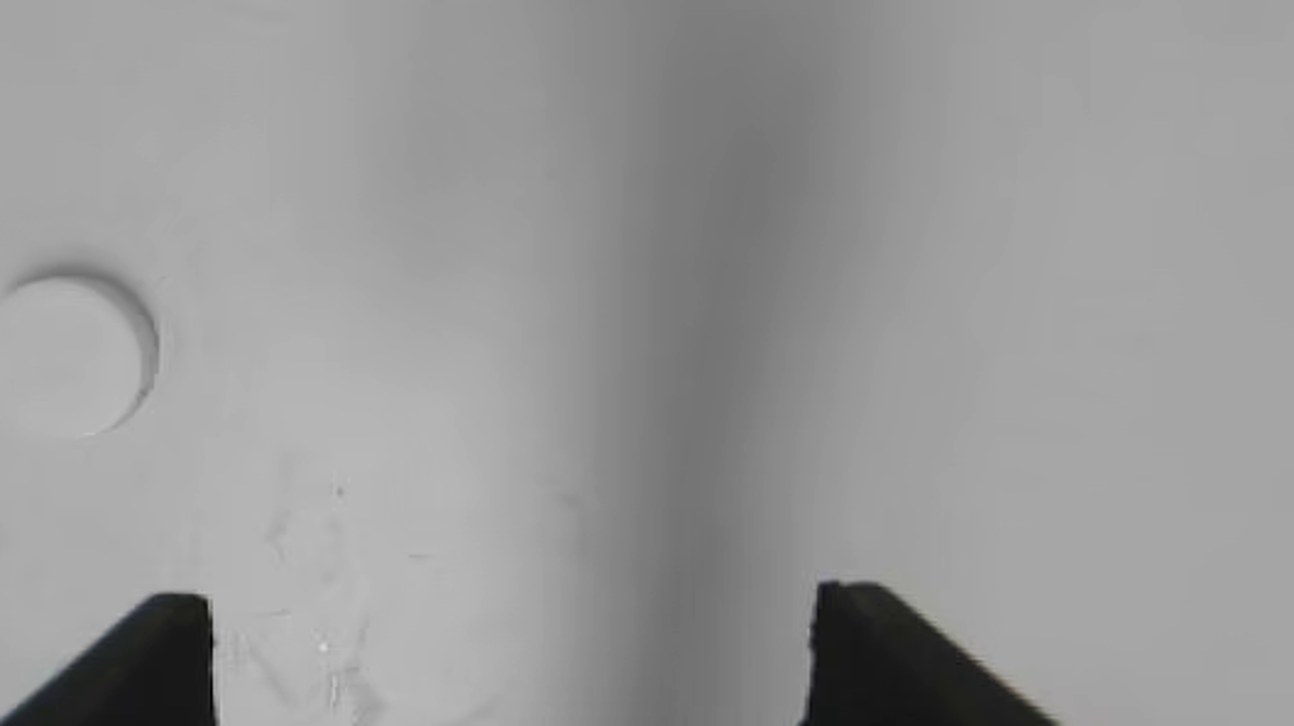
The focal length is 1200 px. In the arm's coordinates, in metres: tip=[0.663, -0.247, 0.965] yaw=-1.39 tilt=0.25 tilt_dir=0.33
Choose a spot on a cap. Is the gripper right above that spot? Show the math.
Cap: pixel (69, 355)
Going straight down, the gripper lands at: (533, 399)
Error right in the picture ≈ -0.114 m
Error up in the picture ≈ 0.011 m
Picture right, in the arm's axes = (cos(yaw), sin(yaw)) = (cos(-1.39), sin(-1.39)) = (0.180, -0.984)
Picture up, in the arm's axes = (-sin(yaw), cos(yaw)) = (0.984, 0.180)
Move = error right × picture right + error up × picture up = -0.114 × (0.180, -0.984) + 0.011 × (0.984, 0.180) = (-0.010, 0.114) m
Goal = tip + move = (0.663, -0.247) + (-0.010, 0.114) = (0.653, -0.133) m
Distance to move = √((-0.010)² + 0.114²) = 0.114 m
Lined up (within 0.02 m)? 0.114 ≥ 0.02, so no
